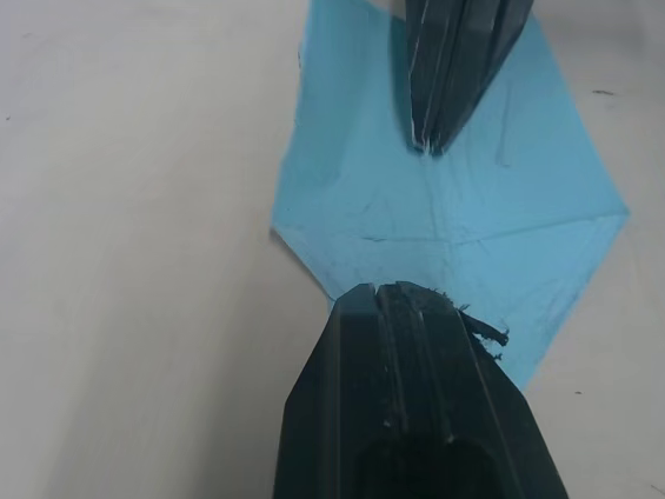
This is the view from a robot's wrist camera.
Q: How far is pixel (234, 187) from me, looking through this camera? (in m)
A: 0.114 m
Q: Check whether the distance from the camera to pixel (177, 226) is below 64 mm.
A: nope
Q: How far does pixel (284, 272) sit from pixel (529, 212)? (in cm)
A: 5.8 cm
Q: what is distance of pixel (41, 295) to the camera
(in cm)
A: 10.2 cm
